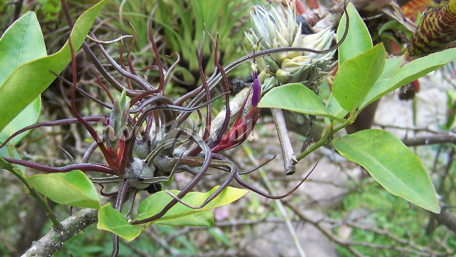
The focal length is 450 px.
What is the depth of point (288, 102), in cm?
31.4
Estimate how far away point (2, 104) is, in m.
0.280
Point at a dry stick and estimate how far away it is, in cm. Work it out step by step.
Location: (284, 142)
Edges: (276, 108), (292, 173)
Apparent size = sqrt((292 - 276)^2 + (173 - 108)^2) = 67 px
Real size: about 5.2 cm
Distance = focal length * real size / apparent size = 450 * 5.2 / 67 = 34.9 cm
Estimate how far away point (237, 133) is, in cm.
35.3
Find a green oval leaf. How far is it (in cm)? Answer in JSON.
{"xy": [35, 75], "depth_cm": 26.8}
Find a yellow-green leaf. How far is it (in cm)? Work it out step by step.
Location: (390, 165)
Edges: (345, 135), (439, 208)
Apparent size = sqrt((439 - 345)^2 + (208 - 135)^2) = 119 px
Real size: about 8.4 cm
Distance = focal length * real size / apparent size = 450 * 8.4 / 119 = 31.8 cm
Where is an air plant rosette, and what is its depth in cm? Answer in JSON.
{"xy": [287, 36], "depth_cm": 40.0}
